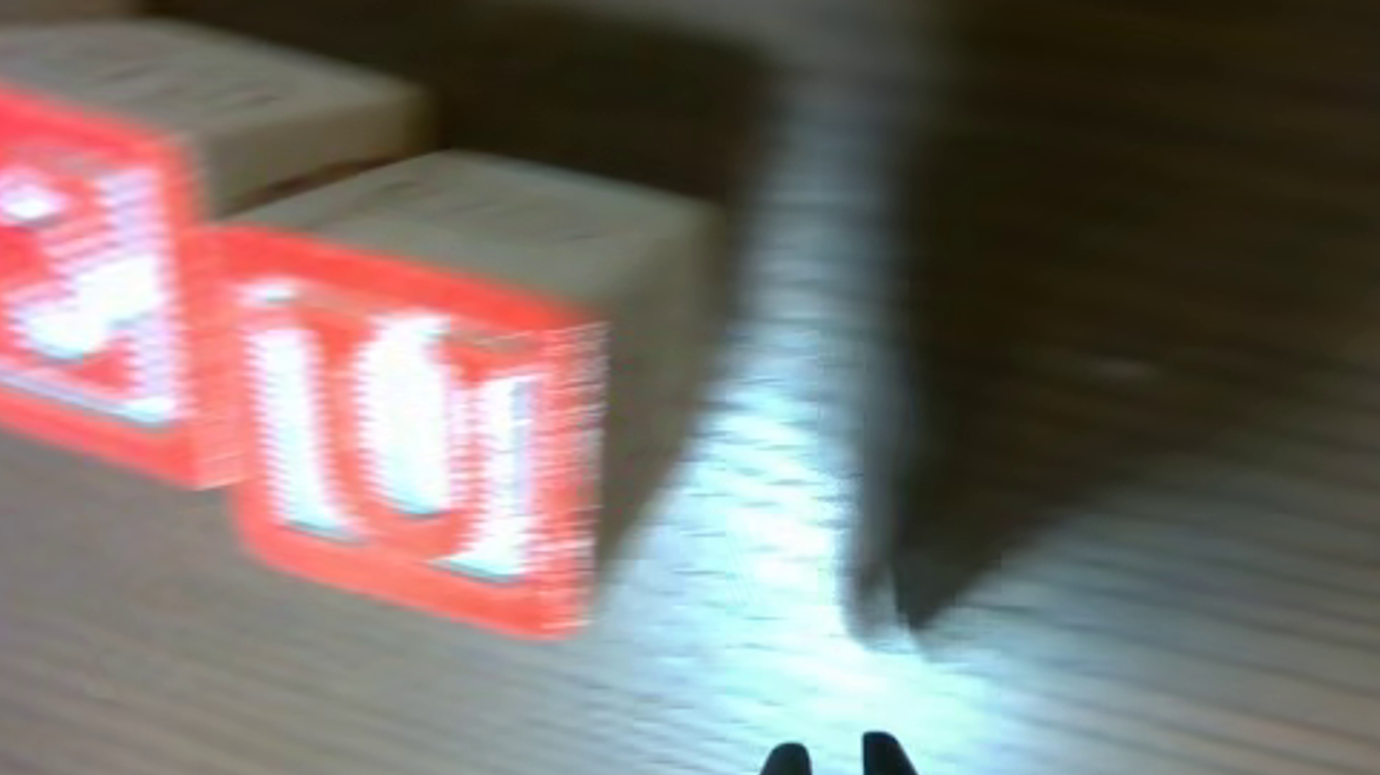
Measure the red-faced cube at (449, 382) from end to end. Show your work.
Real span ≈ 3.7 cm
Opposite edges: (241, 337), (681, 434)
Apparent span = √((681 − 241)² + (434 − 337)²) = 451 px
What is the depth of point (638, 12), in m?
0.081
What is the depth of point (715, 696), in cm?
11.7
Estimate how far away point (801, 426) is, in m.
0.097
